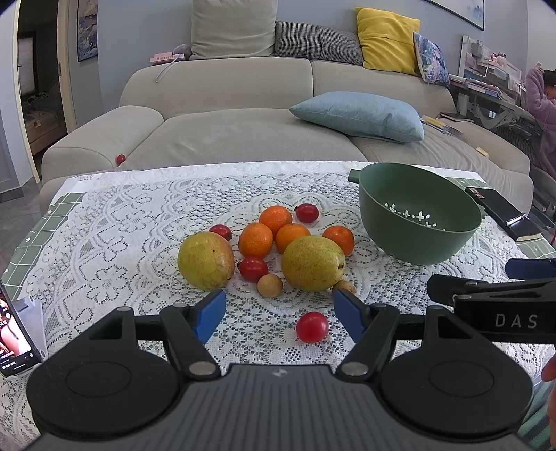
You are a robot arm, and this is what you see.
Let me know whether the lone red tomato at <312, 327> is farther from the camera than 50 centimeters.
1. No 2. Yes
1

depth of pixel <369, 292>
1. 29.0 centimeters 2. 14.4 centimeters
1

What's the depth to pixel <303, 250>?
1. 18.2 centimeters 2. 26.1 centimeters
2

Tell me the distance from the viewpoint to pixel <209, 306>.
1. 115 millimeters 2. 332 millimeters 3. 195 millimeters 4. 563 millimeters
1

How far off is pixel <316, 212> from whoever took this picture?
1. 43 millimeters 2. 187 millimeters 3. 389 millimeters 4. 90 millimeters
3

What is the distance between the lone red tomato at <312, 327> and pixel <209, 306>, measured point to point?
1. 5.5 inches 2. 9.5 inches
1

